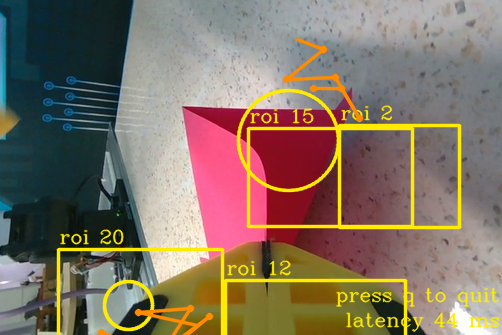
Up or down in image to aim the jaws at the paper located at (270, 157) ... up
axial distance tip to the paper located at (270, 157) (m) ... 0.036
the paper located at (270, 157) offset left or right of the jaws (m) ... 0.001 right
